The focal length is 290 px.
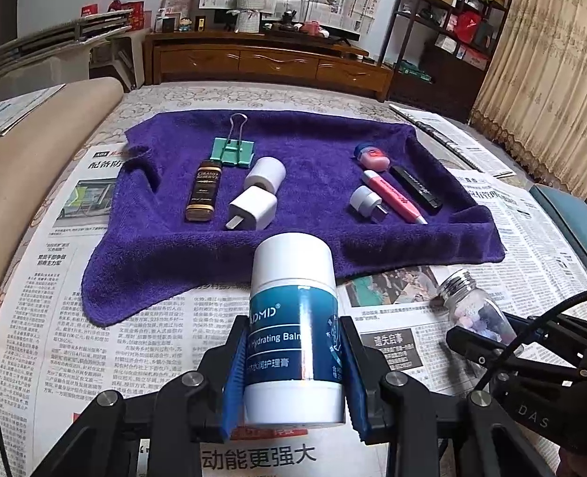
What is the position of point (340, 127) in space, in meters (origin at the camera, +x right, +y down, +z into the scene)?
(0.062, -0.145, 0.355)

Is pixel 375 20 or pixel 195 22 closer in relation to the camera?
pixel 195 22

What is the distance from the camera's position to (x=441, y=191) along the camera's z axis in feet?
1.022

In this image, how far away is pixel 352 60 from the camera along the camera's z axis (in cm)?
183.4

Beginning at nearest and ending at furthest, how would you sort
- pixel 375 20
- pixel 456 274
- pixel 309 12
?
pixel 456 274 < pixel 309 12 < pixel 375 20

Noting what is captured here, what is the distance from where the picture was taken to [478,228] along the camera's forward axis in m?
0.235

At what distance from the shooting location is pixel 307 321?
9.2 cm

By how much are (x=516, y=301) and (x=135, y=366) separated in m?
0.335

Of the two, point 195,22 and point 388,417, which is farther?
point 195,22

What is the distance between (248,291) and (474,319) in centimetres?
16.1

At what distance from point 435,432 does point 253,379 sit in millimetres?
57

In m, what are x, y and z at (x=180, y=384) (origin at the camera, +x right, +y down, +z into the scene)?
(-0.032, 0.041, 0.069)

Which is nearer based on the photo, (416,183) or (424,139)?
(416,183)

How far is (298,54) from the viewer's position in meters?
1.745

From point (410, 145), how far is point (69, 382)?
1.423 feet

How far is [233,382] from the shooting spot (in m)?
0.078

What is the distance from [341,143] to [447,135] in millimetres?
327

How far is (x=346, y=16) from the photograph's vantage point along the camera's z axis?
1662 mm

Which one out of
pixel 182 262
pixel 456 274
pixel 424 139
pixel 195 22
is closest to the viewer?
pixel 182 262

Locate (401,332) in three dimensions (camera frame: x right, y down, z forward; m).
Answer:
(0.076, 0.065, 0.186)

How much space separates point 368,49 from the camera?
2.068m

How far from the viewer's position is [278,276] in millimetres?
104

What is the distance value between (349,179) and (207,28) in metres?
2.012
